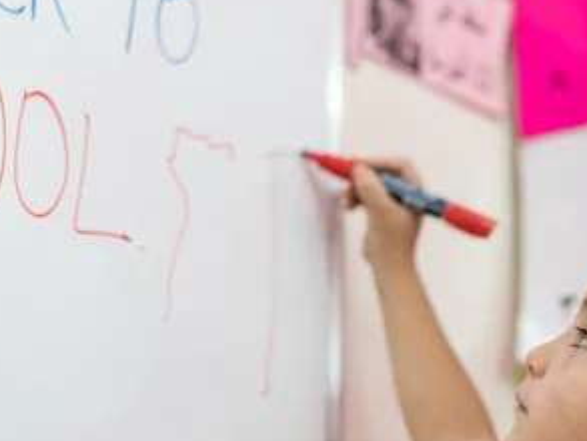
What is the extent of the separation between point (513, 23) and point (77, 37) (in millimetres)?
586

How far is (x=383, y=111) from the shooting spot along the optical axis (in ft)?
4.35

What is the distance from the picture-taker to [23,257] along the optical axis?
95 centimetres

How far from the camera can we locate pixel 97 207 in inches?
39.8

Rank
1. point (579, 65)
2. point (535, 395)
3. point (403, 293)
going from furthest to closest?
point (579, 65) > point (403, 293) > point (535, 395)

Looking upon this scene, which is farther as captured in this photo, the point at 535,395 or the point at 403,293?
the point at 403,293

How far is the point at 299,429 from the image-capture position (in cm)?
114

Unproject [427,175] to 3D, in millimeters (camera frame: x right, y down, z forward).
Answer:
(126, -42, 1360)

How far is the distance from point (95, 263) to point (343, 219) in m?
0.30

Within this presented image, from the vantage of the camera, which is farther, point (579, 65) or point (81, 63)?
point (579, 65)

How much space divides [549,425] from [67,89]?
398mm

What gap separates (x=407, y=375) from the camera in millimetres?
1169

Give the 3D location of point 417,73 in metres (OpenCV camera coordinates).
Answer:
(0.12, -0.14, 1.37)

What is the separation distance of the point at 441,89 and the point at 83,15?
18.4 inches

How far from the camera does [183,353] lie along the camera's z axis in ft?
3.45

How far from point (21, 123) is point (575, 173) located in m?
0.60

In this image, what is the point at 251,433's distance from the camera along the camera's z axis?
1.10m

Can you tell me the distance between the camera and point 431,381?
1.16m

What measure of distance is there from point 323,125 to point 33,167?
0.33 metres

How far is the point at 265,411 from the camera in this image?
111 centimetres

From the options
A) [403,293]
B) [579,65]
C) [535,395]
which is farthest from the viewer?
[579,65]

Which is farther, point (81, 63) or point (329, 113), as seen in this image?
point (329, 113)

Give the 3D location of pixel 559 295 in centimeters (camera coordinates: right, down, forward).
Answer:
(25, 7, 135)
